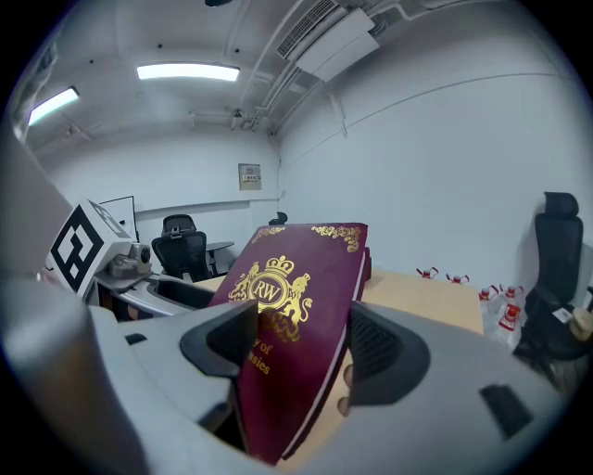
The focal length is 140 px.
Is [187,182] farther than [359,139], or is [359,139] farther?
[187,182]

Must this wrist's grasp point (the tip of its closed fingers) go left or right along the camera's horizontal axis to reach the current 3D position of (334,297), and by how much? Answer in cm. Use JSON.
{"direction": "right", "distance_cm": 2.8}

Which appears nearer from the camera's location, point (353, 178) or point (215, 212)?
point (353, 178)

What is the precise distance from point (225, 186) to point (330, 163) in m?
1.94

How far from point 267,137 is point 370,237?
117.11 inches

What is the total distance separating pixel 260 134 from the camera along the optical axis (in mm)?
2646

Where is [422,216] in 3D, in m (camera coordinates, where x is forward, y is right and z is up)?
(1.022, 1.075, 0.161)

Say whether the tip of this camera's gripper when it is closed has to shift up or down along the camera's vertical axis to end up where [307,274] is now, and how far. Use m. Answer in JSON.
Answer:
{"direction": "up", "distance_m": 0.024}

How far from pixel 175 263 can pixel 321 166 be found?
2.14m

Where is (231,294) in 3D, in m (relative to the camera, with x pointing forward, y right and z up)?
(0.115, -0.065, -0.055)

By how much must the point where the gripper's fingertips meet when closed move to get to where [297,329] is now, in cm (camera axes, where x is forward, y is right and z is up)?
(-2.7, 0.4, -0.8)

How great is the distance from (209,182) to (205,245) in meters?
1.67

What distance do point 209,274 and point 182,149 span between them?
2368mm

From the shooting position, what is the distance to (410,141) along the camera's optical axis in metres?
0.95

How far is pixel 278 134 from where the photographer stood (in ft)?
9.08

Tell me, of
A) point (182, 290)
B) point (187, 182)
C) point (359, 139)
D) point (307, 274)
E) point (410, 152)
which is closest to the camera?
point (307, 274)

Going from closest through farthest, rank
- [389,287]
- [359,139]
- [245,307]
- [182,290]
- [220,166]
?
[245,307] → [182,290] → [389,287] → [359,139] → [220,166]

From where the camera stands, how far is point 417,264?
3.622 ft

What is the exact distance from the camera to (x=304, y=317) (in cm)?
8.2

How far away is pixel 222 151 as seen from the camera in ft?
7.46

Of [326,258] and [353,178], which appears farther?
[353,178]

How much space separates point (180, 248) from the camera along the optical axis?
3.339 feet

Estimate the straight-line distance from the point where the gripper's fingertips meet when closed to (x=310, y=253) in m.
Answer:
0.04

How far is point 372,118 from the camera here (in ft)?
3.87

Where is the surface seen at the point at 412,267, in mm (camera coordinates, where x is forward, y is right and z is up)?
(1143, 1085, -325)

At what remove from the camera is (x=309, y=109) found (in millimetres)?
1881

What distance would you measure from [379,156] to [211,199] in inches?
105.80
